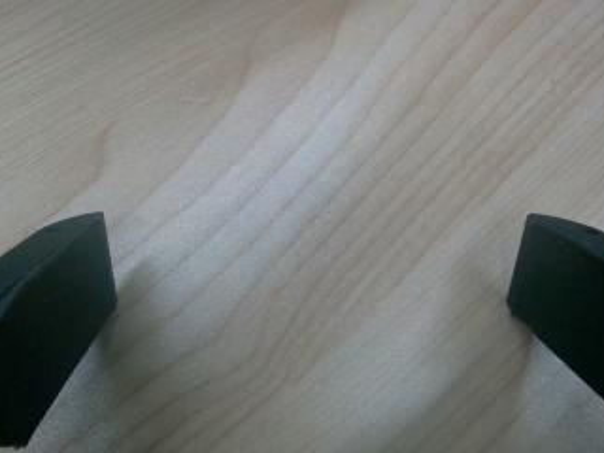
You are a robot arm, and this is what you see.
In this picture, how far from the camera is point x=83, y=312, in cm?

8 cm

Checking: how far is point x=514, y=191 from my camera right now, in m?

0.15 m

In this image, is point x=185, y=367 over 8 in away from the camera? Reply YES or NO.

NO

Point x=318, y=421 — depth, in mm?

115 mm

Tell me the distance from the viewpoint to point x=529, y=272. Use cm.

10 cm

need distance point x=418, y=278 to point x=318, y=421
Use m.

0.05 m

